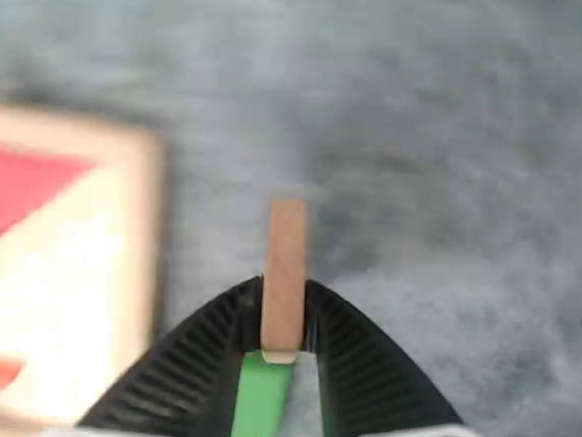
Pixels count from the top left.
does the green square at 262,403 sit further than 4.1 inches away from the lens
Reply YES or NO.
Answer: YES
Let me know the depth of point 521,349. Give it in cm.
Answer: approximately 14.4 centimetres
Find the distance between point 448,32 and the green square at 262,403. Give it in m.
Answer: approximately 0.120 metres
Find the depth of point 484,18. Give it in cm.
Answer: approximately 10.7 centimetres
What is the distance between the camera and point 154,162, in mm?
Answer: approximately 117 millimetres
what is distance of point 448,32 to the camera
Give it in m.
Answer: approximately 0.109 metres
